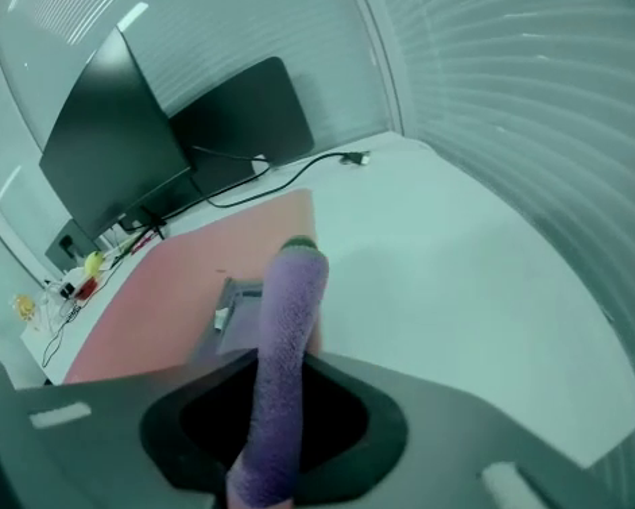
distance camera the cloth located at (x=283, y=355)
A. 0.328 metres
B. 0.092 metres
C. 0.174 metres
B.
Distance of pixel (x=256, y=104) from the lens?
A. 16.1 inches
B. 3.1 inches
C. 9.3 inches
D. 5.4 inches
A.
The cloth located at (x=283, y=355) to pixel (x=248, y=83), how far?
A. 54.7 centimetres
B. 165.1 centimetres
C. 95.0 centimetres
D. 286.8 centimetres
A.
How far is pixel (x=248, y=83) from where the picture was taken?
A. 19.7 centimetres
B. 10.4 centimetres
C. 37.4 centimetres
C.
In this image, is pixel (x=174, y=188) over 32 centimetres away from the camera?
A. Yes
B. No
A.
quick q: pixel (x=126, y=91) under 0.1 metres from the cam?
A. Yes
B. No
B.
